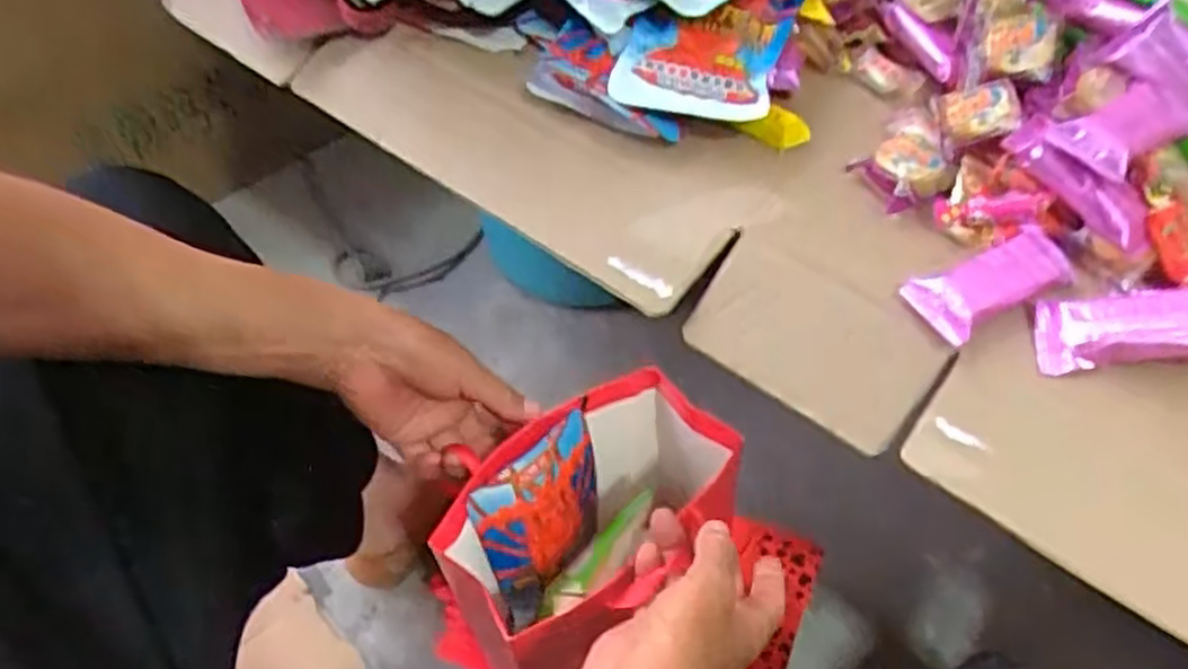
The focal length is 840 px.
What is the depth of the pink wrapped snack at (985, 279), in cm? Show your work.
Edges: (924, 322), (1057, 244)
Real size ≈ 8.5 cm
Apparent size = √((1057 − 924)² + (322 − 244)²) = 154 px
Distance from the camera = focal length × real size / apparent size = 840 × 8.5 / 154 = 46.4 cm
